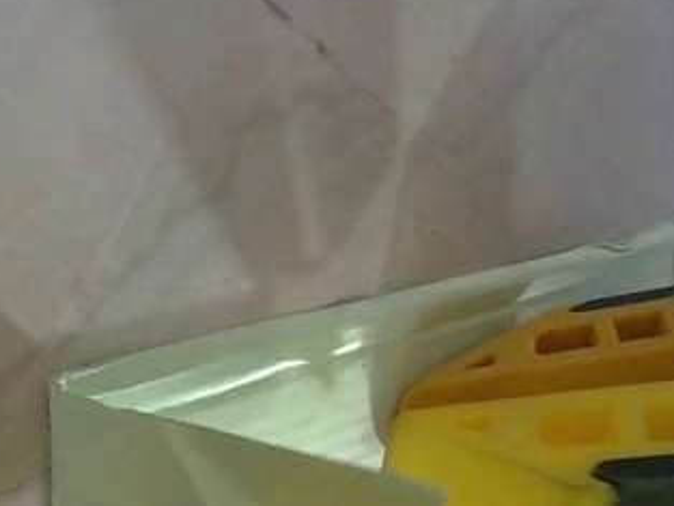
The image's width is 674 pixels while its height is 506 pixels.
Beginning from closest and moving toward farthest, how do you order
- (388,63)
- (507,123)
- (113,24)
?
(113,24) → (388,63) → (507,123)

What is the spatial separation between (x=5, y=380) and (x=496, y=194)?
0.08 metres

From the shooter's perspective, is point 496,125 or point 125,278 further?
point 496,125

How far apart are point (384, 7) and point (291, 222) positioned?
3.0 centimetres

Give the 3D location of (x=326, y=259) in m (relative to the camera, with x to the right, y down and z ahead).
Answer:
(-0.001, 0.001, 0.115)

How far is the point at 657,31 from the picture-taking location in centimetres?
15.4

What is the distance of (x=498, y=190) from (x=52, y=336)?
75 millimetres

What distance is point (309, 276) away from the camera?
114 mm

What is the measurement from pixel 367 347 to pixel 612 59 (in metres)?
0.07

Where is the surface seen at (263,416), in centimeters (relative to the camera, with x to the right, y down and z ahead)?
(-1.0, 2.3, 11.6)

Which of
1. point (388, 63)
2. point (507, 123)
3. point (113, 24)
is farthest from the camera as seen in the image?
point (507, 123)

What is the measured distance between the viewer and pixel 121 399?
0.10 meters

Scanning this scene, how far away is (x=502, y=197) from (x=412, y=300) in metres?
0.02

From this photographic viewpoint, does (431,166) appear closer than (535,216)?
Yes

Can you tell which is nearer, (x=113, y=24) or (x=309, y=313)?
(x=113, y=24)

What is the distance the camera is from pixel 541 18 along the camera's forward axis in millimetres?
130

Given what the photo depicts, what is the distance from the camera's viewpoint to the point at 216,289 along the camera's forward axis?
0.10 metres

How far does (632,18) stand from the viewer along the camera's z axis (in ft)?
0.48

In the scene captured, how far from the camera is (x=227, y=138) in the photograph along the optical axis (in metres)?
0.10

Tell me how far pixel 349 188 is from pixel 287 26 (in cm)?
2.4

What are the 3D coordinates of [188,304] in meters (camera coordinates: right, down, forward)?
(-0.018, 0.006, 0.102)

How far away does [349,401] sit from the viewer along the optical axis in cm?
12.8

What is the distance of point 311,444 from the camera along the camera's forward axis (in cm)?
12.4
